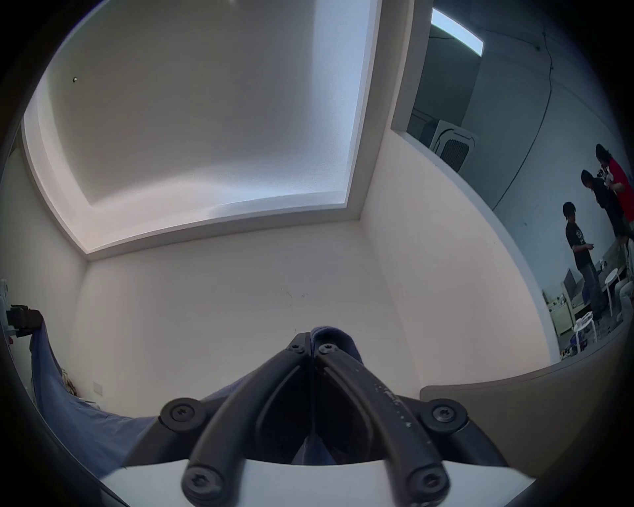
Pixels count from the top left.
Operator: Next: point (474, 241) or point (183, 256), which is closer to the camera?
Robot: point (474, 241)
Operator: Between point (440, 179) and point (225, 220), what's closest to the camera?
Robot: point (440, 179)
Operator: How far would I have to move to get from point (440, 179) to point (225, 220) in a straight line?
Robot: about 142.1cm
